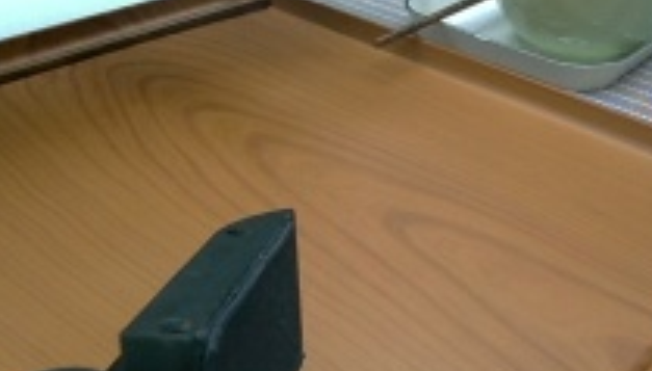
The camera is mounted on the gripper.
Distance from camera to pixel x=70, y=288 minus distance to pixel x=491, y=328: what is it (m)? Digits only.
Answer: 0.037
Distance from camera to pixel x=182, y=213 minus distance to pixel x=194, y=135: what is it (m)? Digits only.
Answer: -0.051
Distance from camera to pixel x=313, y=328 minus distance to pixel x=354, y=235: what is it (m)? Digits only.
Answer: -0.037
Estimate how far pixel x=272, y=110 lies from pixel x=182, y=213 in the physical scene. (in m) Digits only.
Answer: 0.087
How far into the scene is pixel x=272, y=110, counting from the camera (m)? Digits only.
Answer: 0.343
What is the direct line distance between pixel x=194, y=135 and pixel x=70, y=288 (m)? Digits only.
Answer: 0.102
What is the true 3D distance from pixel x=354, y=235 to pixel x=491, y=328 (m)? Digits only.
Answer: 0.067
